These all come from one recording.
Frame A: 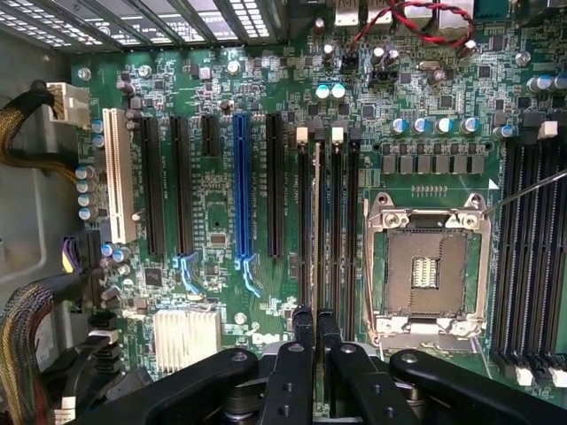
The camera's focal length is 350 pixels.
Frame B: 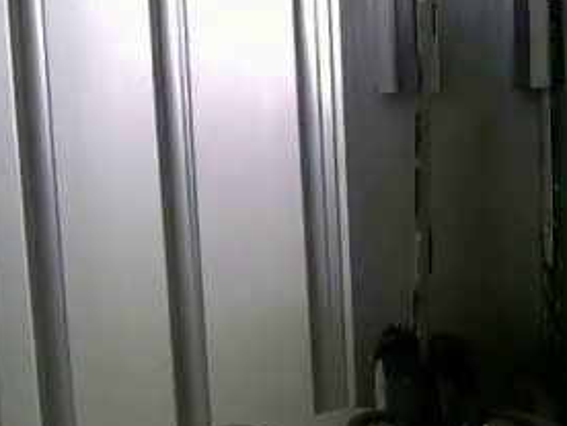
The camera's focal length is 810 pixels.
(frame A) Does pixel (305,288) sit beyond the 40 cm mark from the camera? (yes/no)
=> no
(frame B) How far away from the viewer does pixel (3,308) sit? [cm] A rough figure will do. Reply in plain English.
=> It's 24 cm away.
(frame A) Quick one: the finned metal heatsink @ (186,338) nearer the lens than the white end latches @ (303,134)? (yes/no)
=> no
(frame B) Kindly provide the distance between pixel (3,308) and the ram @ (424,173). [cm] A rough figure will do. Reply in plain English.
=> I'd say 13 cm.
